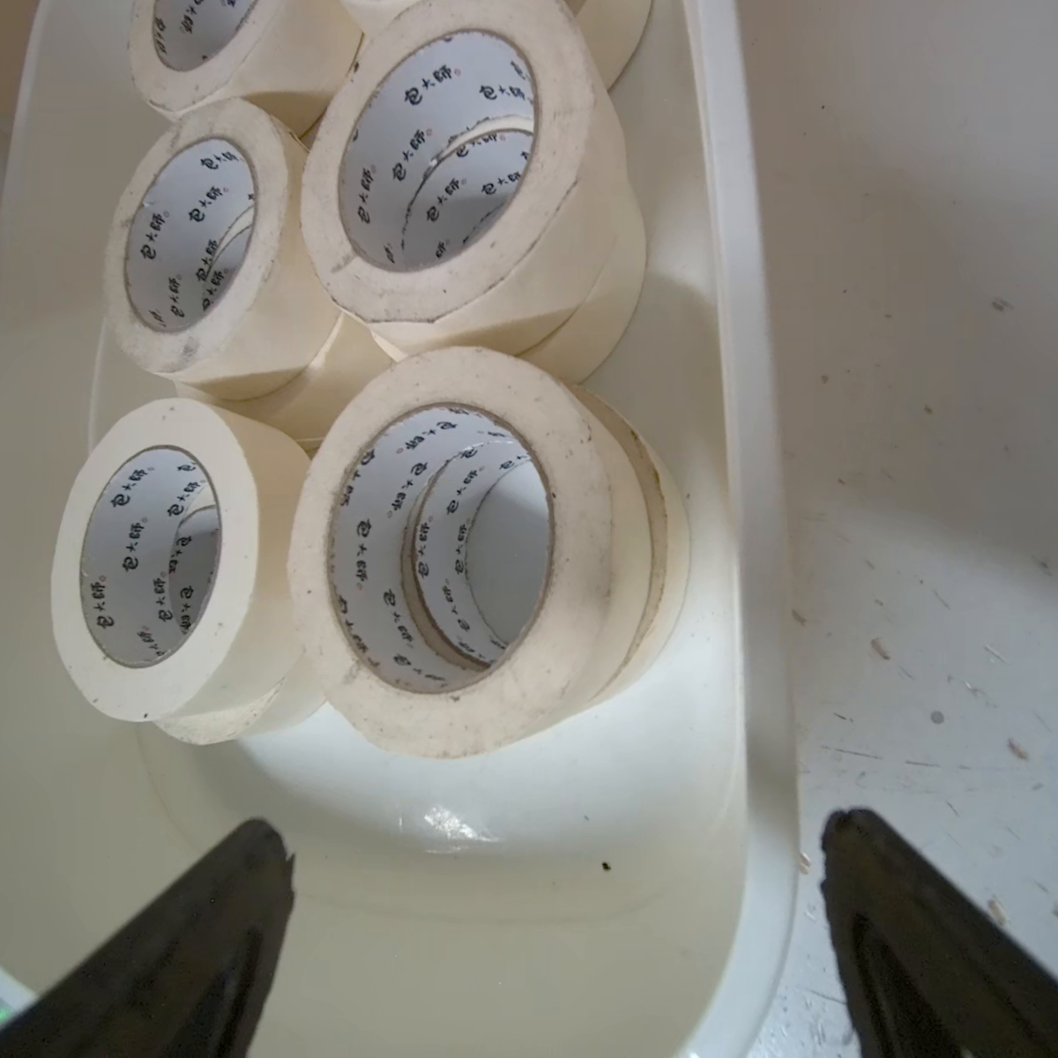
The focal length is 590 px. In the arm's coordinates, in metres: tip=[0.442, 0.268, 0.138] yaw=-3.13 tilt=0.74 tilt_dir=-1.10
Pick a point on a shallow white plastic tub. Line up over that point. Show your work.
Shallow white plastic tub: at (546, 894)
Going straight down, the gripper lands at: (686, 746)
Gap right in the picture ≈ -0.054 m
Gap up in the picture ≈ -0.053 m
Picture right, in the arm's axes = (cos(yaw), sin(yaw)) = (cos(-3.13), sin(-3.13)) = (-1.000, -0.012)
Picture up, in the arm's axes = (-sin(yaw), cos(yaw)) = (0.012, -1.000)
Move = gap right × picture right + gap up × picture up = -0.054 × (-1.000, -0.012) + (-0.053) × (0.012, -1.000) = (0.053, 0.054) m
Target = tip + move = (0.442, 0.268) + (0.053, 0.054) = (0.495, 0.322) m
Length of the move = √(0.053² + 0.054²) = 0.076 m
Lined up before moving (within 0.02 m)? 0.076 ≥ 0.02, so no
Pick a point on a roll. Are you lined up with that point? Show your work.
Roll: at (488, 534)
Going straight down, the gripper lands at: (686, 746)
Gap right in the picture ≈ -0.076 m
Gap up in the picture ≈ 0.073 m
Picture right, in the arm's axes = (cos(yaw), sin(yaw)) = (cos(-3.13), sin(-3.13)) = (-1.000, -0.012)
Picture up, in the arm's axes = (-sin(yaw), cos(yaw)) = (0.012, -1.000)
Move = gap right × picture right + gap up × picture up = -0.076 × (-1.000, -0.012) + 0.073 × (0.012, -1.000) = (0.077, -0.072) m
Target = tip + move = (0.442, 0.268) + (0.077, -0.072) = (0.519, 0.196) m
Length of the move = √(0.077² + (-0.072)²) = 0.105 m
Lined up (within 0.02 m)? 0.105 ≥ 0.02, so no
